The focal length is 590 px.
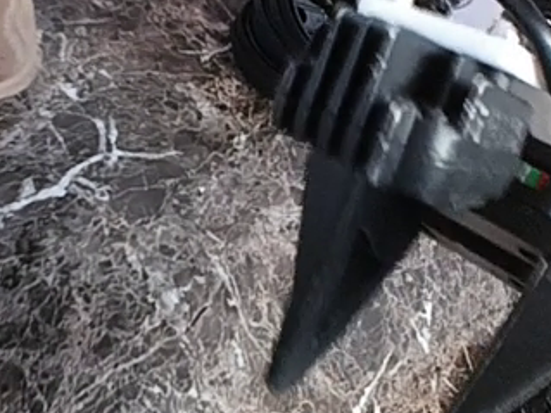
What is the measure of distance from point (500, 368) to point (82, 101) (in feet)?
0.917

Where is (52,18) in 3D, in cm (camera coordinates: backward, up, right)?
(-35.2, 12.4, -14.2)

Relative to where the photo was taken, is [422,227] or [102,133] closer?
[422,227]

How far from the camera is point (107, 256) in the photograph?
30.1 centimetres

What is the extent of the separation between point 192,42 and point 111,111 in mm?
104

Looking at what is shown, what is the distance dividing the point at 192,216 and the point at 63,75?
117 mm

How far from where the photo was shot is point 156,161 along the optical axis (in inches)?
13.77

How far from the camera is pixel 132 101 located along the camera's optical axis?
1.180 ft

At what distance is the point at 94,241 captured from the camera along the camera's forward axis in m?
0.300

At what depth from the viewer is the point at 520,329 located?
0.142 metres

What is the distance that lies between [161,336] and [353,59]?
0.236 metres

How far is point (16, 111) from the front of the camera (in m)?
0.306

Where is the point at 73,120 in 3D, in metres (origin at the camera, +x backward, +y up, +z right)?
(-0.327, 0.051, -0.116)

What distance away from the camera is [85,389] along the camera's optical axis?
26.1 centimetres

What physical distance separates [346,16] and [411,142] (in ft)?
0.078

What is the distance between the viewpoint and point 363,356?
1.243 ft

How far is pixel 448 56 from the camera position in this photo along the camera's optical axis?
92 millimetres

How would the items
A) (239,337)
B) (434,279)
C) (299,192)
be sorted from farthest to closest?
(434,279), (299,192), (239,337)

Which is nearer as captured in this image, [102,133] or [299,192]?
[102,133]

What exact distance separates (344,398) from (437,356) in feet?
0.349

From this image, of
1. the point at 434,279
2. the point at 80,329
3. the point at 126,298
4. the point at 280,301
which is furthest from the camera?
the point at 434,279

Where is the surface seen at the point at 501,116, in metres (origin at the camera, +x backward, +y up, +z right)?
(-0.100, 0.016, 0.040)

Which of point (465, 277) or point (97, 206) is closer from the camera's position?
point (97, 206)
